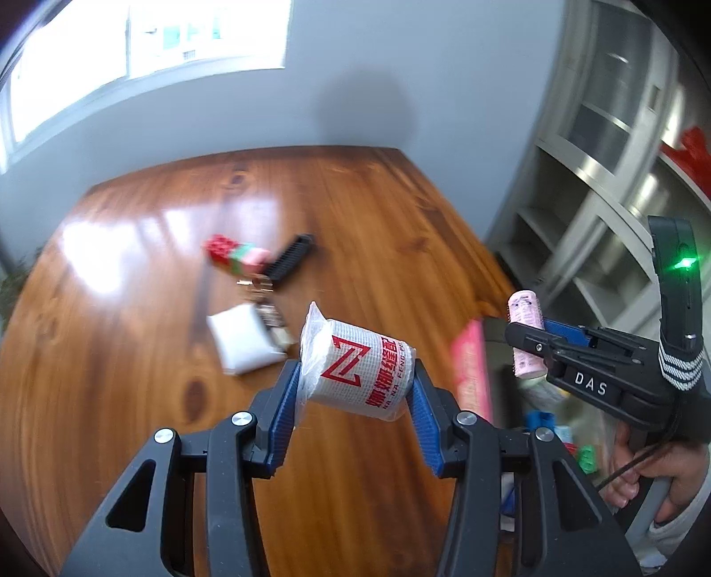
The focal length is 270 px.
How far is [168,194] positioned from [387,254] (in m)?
0.47

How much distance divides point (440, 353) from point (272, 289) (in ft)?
0.72

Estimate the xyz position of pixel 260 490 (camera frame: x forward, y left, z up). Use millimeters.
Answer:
(189, 82, -173)

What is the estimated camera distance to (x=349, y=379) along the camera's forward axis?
100 mm

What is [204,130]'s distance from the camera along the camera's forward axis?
0.59 meters

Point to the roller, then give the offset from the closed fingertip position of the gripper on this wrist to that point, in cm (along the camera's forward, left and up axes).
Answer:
(527, 333), offset (3.1, -12.3, 0.9)

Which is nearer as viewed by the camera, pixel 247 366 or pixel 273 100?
pixel 247 366

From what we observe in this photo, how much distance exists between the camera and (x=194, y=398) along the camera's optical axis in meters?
0.23

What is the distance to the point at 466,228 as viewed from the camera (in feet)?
1.57

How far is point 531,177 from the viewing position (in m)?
0.91

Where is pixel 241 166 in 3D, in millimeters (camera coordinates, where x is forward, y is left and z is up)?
(548, 256, 304)

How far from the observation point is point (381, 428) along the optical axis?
242 mm

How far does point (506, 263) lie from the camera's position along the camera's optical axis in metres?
1.17

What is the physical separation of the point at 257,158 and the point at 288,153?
8.0cm

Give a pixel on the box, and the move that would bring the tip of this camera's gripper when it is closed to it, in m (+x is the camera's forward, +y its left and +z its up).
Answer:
(471,373), offset (0.118, -0.121, -0.042)

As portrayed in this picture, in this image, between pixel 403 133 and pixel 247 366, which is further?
pixel 403 133

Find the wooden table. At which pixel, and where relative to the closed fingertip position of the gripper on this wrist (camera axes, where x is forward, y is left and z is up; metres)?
(133, 400), offset (0.082, 0.239, -0.079)

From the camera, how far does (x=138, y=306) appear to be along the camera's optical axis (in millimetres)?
287

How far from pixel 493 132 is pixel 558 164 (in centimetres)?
42.2

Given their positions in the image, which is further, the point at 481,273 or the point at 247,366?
the point at 481,273
